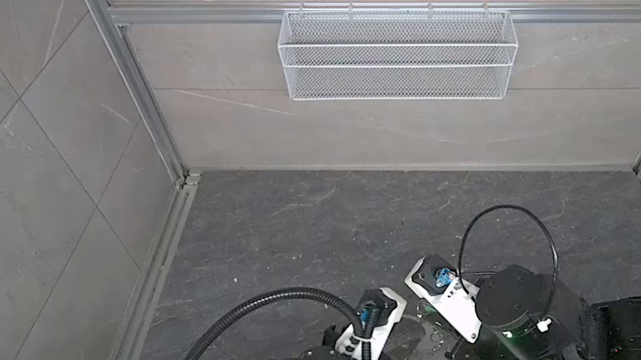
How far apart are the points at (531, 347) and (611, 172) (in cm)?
101.0
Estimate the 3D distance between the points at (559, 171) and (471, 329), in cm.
85.4
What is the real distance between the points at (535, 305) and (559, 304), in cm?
1.8
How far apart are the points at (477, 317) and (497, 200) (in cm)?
79.1
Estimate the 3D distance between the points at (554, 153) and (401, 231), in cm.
46.2
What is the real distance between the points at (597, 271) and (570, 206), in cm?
18.1
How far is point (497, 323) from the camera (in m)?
0.39
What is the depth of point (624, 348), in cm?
38.3
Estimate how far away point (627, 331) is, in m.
0.39
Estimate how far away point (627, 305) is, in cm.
40.5
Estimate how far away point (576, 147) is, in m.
1.21
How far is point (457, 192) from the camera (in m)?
1.18
